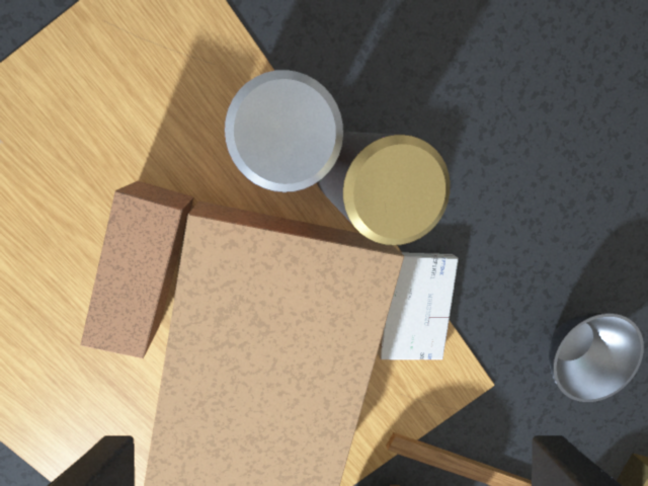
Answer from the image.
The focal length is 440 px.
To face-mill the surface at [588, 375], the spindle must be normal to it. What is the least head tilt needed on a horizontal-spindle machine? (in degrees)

roughly 33°

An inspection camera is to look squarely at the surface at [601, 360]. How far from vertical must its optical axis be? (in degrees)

roughly 55°

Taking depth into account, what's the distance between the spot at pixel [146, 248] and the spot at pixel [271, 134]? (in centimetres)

roughly 13.4 centimeters

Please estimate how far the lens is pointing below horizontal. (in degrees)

roughly 73°

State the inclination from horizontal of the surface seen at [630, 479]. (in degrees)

roughly 90°

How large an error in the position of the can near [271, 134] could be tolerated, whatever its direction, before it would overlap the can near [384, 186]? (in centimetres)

roughly 0.7 centimeters

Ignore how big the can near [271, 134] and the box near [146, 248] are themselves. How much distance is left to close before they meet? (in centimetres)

roughly 5.1 centimeters

